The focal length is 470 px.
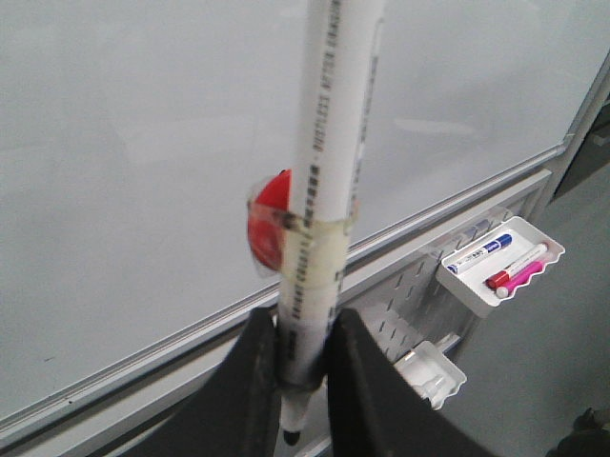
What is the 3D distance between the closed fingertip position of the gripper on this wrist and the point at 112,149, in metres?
0.139

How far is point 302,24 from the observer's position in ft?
0.788

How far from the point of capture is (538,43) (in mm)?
430

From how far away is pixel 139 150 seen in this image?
0.713ft

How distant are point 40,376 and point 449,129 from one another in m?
0.344

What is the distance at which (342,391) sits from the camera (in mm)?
88

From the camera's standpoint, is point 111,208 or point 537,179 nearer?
point 111,208

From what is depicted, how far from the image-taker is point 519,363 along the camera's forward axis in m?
1.375

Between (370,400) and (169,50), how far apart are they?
0.571 ft

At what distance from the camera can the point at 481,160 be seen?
49.3 centimetres

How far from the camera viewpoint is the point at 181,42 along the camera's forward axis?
0.666 feet

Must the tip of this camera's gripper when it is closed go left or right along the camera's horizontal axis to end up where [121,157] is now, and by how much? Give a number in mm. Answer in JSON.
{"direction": "left", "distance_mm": 83}

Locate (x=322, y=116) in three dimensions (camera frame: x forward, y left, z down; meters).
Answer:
(0.081, -0.003, -0.016)

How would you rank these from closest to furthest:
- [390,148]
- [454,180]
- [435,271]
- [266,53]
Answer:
[266,53] < [390,148] < [454,180] < [435,271]

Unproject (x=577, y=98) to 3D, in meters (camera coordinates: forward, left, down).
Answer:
(0.584, -0.334, -0.136)

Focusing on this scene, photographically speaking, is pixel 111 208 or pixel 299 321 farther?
pixel 111 208

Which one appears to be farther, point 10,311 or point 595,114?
point 595,114

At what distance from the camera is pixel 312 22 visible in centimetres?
7.6

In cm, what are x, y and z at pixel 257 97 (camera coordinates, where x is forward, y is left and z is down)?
(24.6, 2.5, -5.9)

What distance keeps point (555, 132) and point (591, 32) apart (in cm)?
13.7

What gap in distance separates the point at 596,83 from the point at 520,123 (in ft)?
0.574

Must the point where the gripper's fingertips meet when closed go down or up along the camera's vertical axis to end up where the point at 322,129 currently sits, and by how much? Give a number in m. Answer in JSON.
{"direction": "up", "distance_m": 0.047}

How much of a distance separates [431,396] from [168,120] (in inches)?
23.95

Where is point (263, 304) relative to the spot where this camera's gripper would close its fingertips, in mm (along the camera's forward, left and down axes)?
(239, 31, 39)

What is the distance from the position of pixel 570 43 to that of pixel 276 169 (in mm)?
370

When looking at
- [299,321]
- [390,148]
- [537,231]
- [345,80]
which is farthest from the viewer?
[537,231]

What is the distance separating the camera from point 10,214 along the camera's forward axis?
19.4 cm
